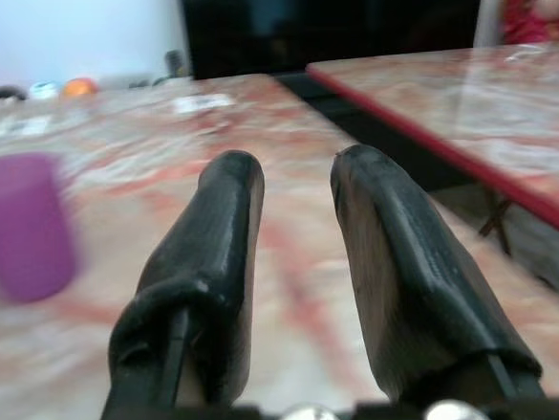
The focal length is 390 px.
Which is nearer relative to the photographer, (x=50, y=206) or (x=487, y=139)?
(x=50, y=206)

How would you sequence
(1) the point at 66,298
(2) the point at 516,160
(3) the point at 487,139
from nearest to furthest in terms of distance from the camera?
1. (1) the point at 66,298
2. (2) the point at 516,160
3. (3) the point at 487,139

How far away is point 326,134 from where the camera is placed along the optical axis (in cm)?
51.2

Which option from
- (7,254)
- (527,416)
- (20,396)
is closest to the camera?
(527,416)

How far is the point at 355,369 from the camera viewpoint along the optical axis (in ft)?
0.645

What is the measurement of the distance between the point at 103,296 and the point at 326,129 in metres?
0.369

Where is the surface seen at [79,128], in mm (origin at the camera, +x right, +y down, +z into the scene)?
(-313, -127, 606)

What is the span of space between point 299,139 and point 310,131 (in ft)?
0.107

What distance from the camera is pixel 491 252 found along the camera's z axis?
277 mm

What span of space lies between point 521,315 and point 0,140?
0.683 metres

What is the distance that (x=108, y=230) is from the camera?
332 millimetres

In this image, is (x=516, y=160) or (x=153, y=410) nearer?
(x=153, y=410)

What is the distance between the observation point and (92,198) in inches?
15.20

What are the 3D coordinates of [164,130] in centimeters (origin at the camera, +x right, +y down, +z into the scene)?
(-16.9, -11.6, 56.7)

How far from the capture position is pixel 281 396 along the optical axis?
0.612ft

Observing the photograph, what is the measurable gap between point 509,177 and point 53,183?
1.243 ft

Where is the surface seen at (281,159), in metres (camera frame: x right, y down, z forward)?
(0.002, -0.058, 0.445)

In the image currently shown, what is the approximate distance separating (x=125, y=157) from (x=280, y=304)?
330mm

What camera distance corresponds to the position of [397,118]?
532 millimetres

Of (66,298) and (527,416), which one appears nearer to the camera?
(527,416)

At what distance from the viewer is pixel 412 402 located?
0.077m

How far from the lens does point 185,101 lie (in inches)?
28.15

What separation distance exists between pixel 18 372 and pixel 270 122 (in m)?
0.440
